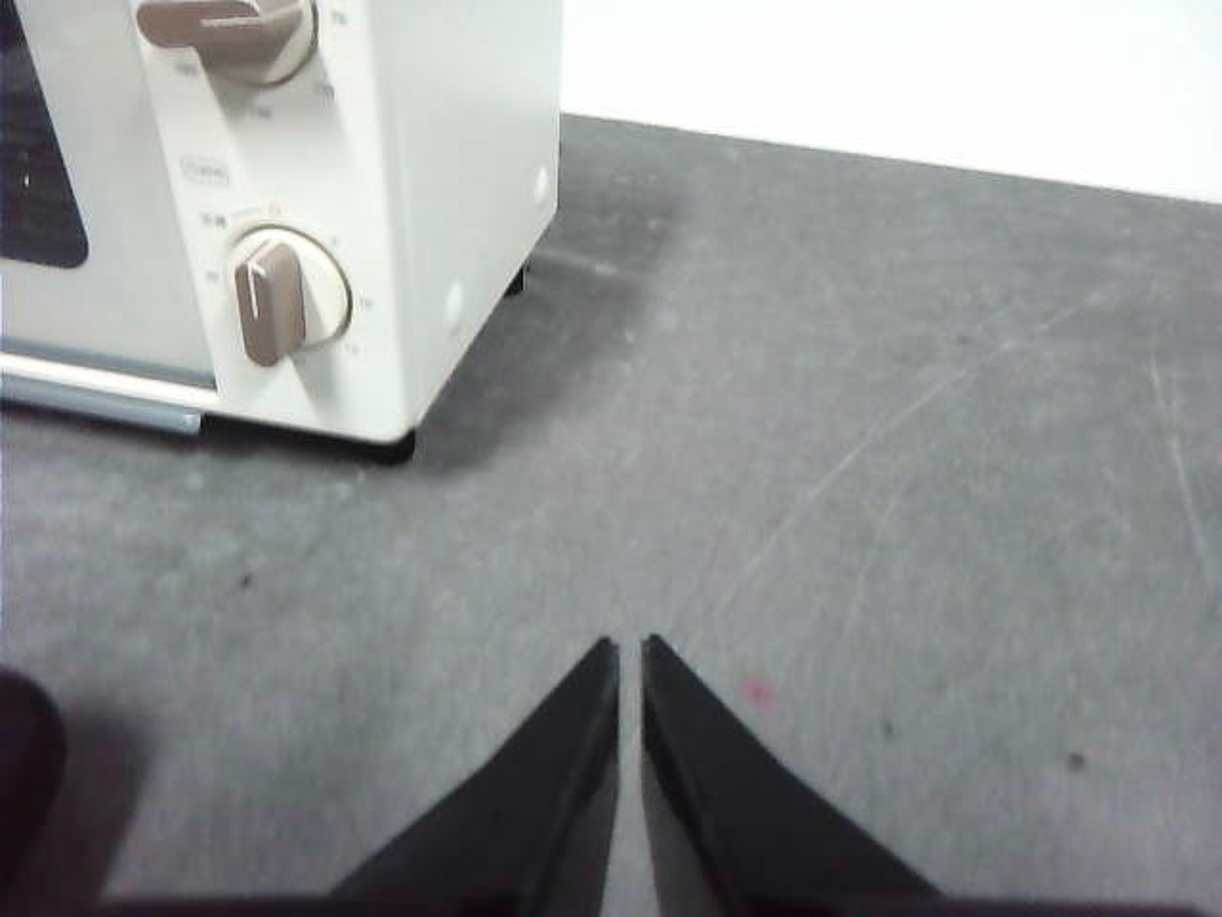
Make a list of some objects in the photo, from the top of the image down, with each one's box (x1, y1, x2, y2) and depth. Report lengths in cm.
1. white toaster oven: [0, 0, 561, 443], 23.7 cm
2. dark rounded object: [361, 430, 416, 466], 32.2 cm

